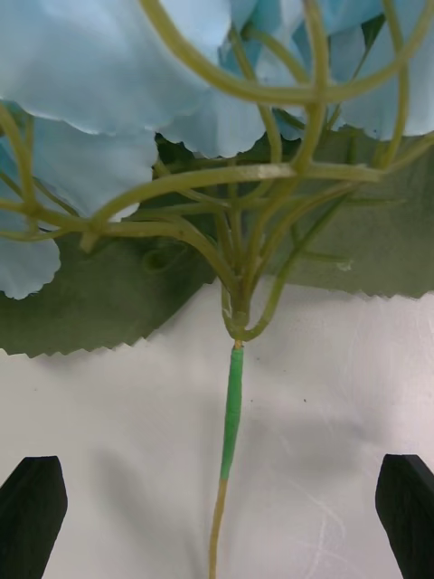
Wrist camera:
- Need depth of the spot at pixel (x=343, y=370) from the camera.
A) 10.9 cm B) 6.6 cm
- A)
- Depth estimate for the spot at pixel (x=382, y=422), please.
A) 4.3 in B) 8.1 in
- A)
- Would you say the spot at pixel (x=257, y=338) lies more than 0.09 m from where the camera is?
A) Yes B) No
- A)
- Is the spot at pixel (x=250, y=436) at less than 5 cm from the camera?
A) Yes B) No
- B)
